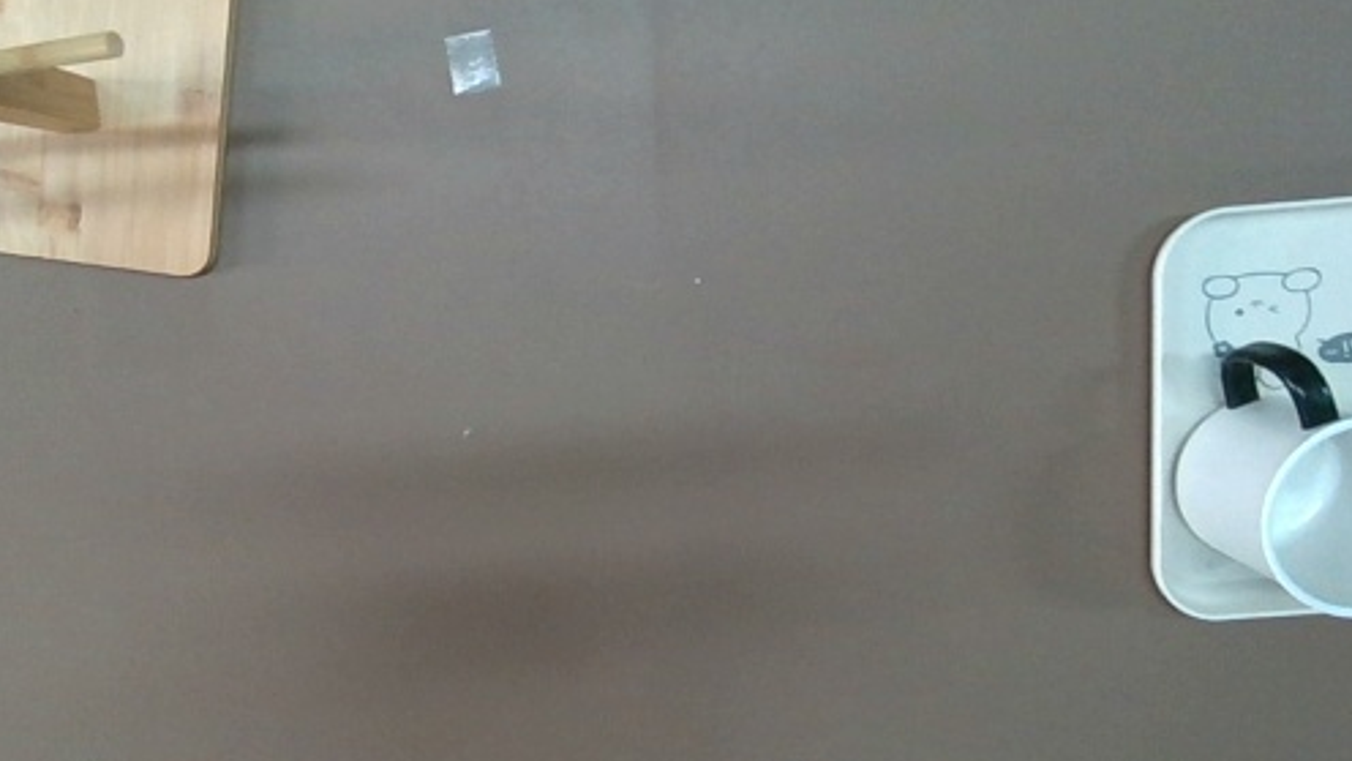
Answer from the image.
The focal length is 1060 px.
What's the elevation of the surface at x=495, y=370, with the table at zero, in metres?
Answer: 0.000
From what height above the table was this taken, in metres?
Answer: 0.560
